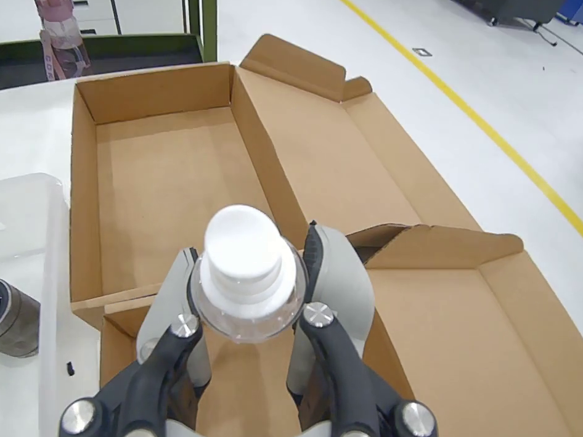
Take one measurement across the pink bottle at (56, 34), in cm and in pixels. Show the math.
Real size ≈ 9.2 cm
Edges: (41, 37), (79, 30)
Apparent size = √((79 − 41)² + (37 − 30)²) = 39 px
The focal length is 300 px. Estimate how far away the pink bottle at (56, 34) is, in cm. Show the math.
Depth = focal length × real size / apparent size = 300 × 9.2 / 39 = 70.8 cm
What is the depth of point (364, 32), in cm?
200.6
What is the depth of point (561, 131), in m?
1.587
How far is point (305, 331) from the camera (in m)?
0.088
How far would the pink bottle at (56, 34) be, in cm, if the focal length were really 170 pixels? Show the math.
Depth = focal length × real size / apparent size = 170 × 9.2 / 39 = 40.1 cm
